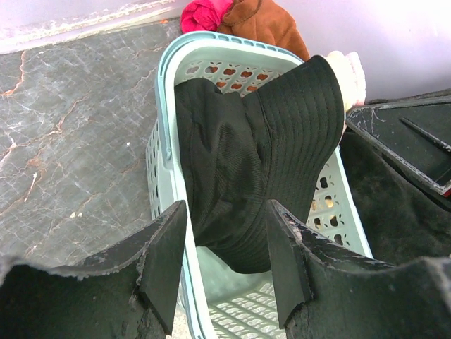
**Question:** How far is the black hat at pixel 232,155 from where the fingertips are? Report lengths in cm. Number only.
**Answer:** 7

**Question:** Distance from the jaw tips to the teal basket at pixel 165,85 along the approach axis? Report lengths in cm. Number only.
**Answer:** 11

**Question:** hmm, the teal basket at pixel 165,85... left of my hand or right?
**Answer:** left

